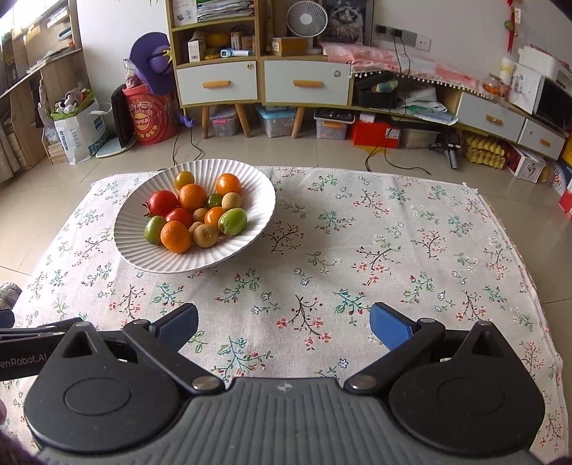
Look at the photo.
1. I'd like to know the distance between the red drum seen at column 150, row 118 and the bowl seen at column 142, row 250.
115.3 cm
2. I'd like to know which is nearer the camera: the bowl seen at column 142, row 250 or the spot at column 246, row 133.
The bowl seen at column 142, row 250
3. How far from the camera would you say the red drum seen at column 150, row 118 is?
109.5 cm
4. What distance separates the spot at column 328, row 231 from the camera?
32.7 cm
5. Say how far the spot at column 276, row 272 is from the spot at column 328, row 231.
9.1 cm
6. Which sits closer to the camera, the spot at column 64, row 244 or the spot at column 384, row 102, in this frame?
The spot at column 64, row 244
7. I need to know: is the spot at column 293, row 164 nearer the camera than the spot at column 294, row 256 is?
No
8. For the log: distance between the spot at column 246, row 133 and the spot at column 384, row 102?
64.1 cm
